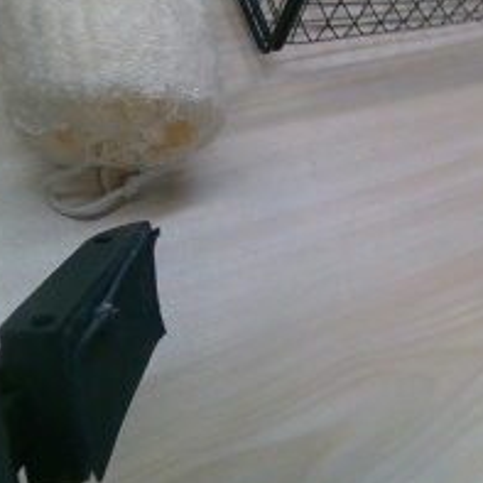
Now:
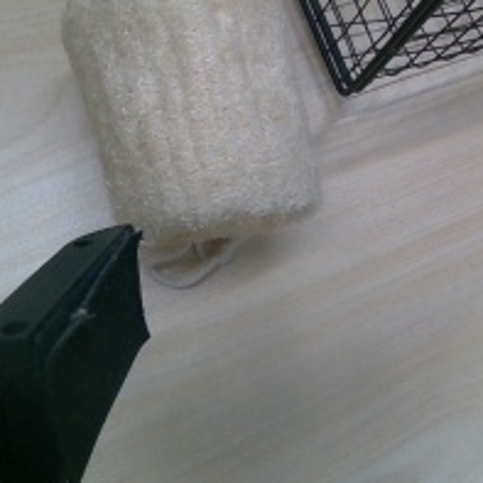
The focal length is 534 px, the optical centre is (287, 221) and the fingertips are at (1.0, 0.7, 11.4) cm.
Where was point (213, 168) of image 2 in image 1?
[103, 40]
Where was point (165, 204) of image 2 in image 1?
[50, 73]
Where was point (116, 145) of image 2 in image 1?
[10, 25]
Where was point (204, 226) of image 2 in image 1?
[91, 100]
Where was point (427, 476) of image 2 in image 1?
[343, 441]
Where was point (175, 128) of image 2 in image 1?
[69, 2]
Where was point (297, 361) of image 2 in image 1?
[203, 306]
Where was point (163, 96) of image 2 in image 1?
out of view
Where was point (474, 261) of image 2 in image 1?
[396, 224]
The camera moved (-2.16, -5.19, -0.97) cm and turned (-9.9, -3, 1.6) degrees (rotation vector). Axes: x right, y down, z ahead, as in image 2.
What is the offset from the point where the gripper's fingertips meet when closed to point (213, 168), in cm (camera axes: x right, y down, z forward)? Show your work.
Match in image 1: (103, 40)
Lens distortion: small
Corrected for the turn = (103, 40) rotated by (9.9, 3, -1.6) degrees = (114, -61)
Shift in y = -61 - 168 = -229 px
Pixels from centre = -61 - 221 = -282 px
Depth = (focal length × move down - pixels from centre × move ahead) / shift = (534 × (-5.19) - (-282) × (-0.97)) / (-229) = (-2771.46 - 273.54) / (-229) = -3045 / (-229) = 13.3 cm
Right of the camera = (x - centre x) × depth / focal length = (213 - 287) × 13.3 / 534 = -1.8 cm
Down from the camera = (y - centre y) × depth / focal length = (168 - 221) × 13.3 / 534 = -1.3 cm
Offset = (right, down, depth) - fingertips = (-1.8, -1.3, 13.3) - (1.0, 0.7, 11.4) = (-2.8, -2.0, 1.9) cm
Between the fingers? no
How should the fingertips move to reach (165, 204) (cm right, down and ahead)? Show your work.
Match in image 1: (50, 73)
Lens distortion: small
Corrected for the turn = (50, 73) rotated by (9.9, 3, -1.6) degrees = (63, -21)
Shift in y = -21 - 204 = -225 px
Pixels from centre = -21 - 221 = -242 px
Depth = (focal length × move down - pixels from centre × move ahead) / shift = (534 × (-5.19) - (-242) × (-0.97)) / (-225) = (-2771.46 - 234.74) / (-225) = -3006.2 / (-225) = 13.4 cm
Right of the camera = (x - centre x) × depth / focal length = (165 - 287) × 13.4 / 534 = -3.1 cm
Down from the camera = (y - centre y) × depth / focal length = (204 - 221) × 13.4 / 534 = -0.4 cm
Offset = (right, down, depth) - fingertips = (-3.1, -0.4, 13.4) - (1.0, 0.7, 11.4) = (-4.1, -1.1, 2.0) cm
Between the fingers? no
